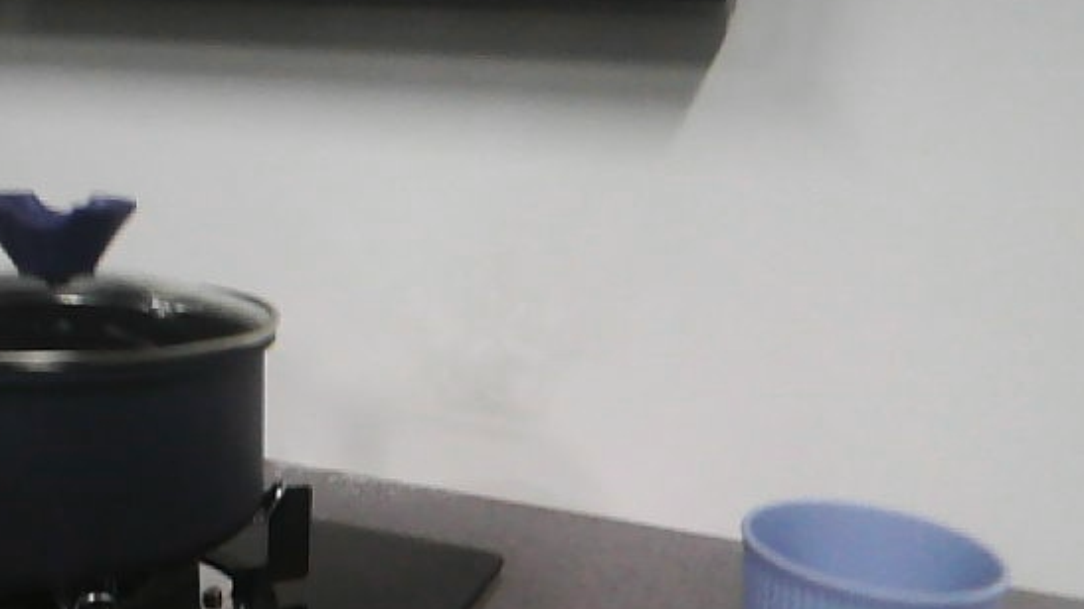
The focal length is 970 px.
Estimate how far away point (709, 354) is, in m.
0.585
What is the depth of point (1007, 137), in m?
0.516
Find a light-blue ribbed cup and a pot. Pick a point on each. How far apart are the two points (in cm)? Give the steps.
Light-blue ribbed cup: at (867, 600), depth: about 29.1 cm
Pot: at (54, 426), depth: about 32.0 cm
Difference across the image: about 26.1 cm
Depth difference = 32.0 - 29.1 = 2.9 cm
Total distance = sqrt(difference across the image^2 + depth difference^2) = sqrt(26.1^2 + 2.9^2) = 26.3 cm
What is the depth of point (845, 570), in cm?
35.5
